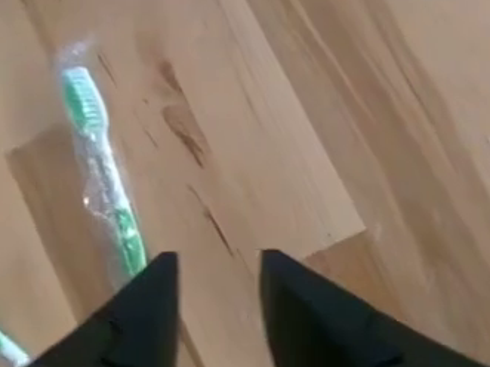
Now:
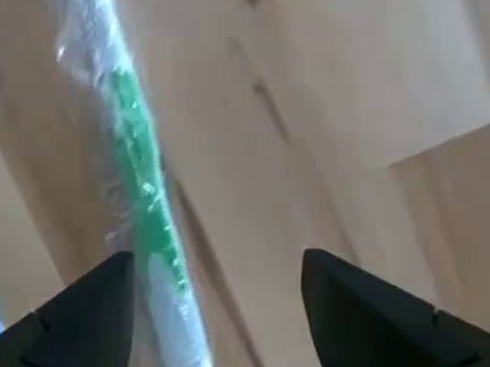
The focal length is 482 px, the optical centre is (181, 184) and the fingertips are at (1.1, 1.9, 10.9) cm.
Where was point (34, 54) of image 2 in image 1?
[70, 202]
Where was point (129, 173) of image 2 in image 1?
[126, 271]
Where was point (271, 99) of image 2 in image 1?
[215, 222]
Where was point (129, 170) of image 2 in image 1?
[126, 269]
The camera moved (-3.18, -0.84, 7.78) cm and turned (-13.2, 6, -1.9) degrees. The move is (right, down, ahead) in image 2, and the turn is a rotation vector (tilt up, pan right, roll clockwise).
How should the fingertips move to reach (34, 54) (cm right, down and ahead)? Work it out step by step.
In image 1: (70, 202)
Lens distortion: small
Corrected for the turn = (70, 202) rotated by (13.2, -6, 1.9) degrees = (14, 84)
Parallax in y = 84 - 54 = 30 px
Pixels from centre = 84 - 184 = -100 px
Depth = (focal length * move down - pixels from centre * move ahead) / parallax = (482 * (-0.84) - (-100) * 7.78) / 30 = (-404.88 - (-778)) / 30 = 373.12 / 30 = 12.4 cm
Right of the camera = (x - centre x) * depth / focal length = (34 - 181) * 12.4 / 482 = -3.8 cm
Down from the camera = (y - centre y) * depth / focal length = (54 - 184) * 12.4 / 482 = -3.3 cm
Offset = (right, down, depth) - fingertips = (-3.8, -3.3, 12.4) - (1.1, 1.9, 10.9) = (-4.9, -5.2, 1.5) cm
Between the fingers? no
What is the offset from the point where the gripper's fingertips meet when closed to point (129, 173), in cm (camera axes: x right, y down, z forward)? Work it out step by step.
In image 1: (126, 271)
Lens distortion: small
Corrected for the turn = (126, 271) rotated by (13.2, -6, 1.9) degrees = (74, 157)
Parallax in x = 74 - 129 = -55 px
Pixels from centre = 74 - 181 = -107 px
Depth = (focal length * move right - pixels from centre * move ahead) / parallax = (482 * (-3.18) - (-107) * 7.78) / (-55) = (-1532.76 - (-832.46)) / (-55) = -700.3 / (-55) = 12.7 cm
Right of the camera = (x - centre x) * depth / focal length = (129 - 181) * 12.7 / 482 = -1.4 cm
Down from the camera = (y - centre y) * depth / focal length = (173 - 184) * 12.7 / 482 = -0.3 cm
Offset = (right, down, depth) - fingertips = (-1.4, -0.3, 12.7) - (1.1, 1.9, 10.9) = (-2.5, -2.2, 1.8) cm
Between the fingers? no
